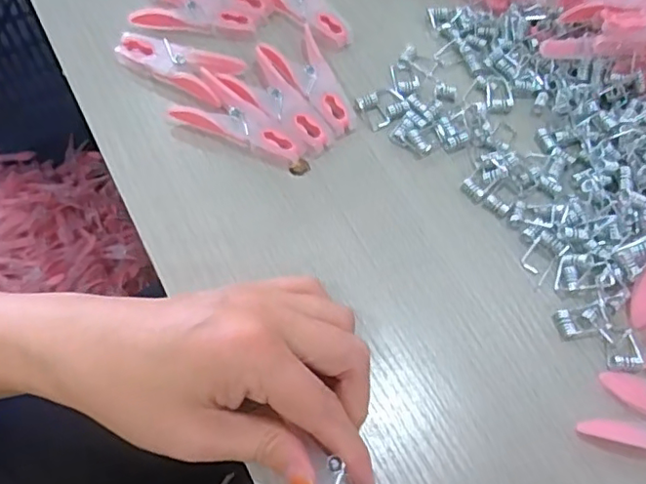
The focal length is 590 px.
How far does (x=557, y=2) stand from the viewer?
36.7 centimetres

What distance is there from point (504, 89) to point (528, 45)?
0.111 feet

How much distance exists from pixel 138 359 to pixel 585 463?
0.201 meters

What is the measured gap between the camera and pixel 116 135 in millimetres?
352

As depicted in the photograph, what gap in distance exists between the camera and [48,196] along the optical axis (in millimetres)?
1009

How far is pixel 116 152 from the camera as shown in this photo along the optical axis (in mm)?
347

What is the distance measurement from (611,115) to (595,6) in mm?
68

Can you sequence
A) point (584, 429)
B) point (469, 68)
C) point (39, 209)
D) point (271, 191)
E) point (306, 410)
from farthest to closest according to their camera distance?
point (39, 209)
point (469, 68)
point (271, 191)
point (584, 429)
point (306, 410)

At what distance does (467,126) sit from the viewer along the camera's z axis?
0.345 metres

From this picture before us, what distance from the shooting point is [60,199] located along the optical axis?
1.006 meters

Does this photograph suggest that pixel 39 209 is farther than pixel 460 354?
Yes

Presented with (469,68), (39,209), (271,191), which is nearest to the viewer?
(271,191)

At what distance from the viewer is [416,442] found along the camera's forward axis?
0.874 ft

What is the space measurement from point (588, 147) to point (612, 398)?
14.2cm

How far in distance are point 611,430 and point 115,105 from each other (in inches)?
12.68

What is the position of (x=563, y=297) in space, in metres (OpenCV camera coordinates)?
(0.123, 0.028, 0.300)

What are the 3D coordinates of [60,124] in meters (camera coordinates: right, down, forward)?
(-0.514, -0.231, 1.154)

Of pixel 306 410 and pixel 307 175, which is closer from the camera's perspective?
pixel 306 410

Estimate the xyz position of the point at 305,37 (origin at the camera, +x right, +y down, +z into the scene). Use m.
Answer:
(-0.011, -0.131, 0.376)

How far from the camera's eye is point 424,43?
0.376 metres

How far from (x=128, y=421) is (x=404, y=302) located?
0.141 metres

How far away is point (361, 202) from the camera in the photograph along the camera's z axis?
1.076 ft

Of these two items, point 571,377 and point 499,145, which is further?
point 499,145
